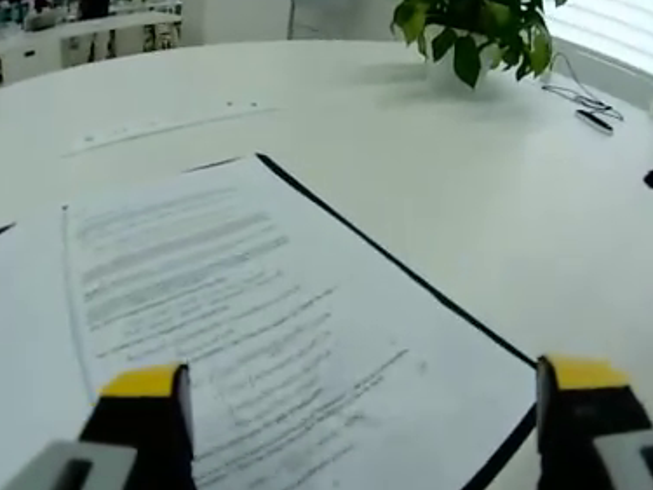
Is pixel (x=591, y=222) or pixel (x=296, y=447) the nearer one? Going with pixel (x=296, y=447).
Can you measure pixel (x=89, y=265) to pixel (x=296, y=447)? Estimated: 0.164 meters.
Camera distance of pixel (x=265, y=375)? 0.158 meters from the camera.
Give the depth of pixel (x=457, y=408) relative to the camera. Roughly 0.146 meters.
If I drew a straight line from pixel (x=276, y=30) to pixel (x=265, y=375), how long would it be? ~3.022 meters
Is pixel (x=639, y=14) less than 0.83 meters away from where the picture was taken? No.
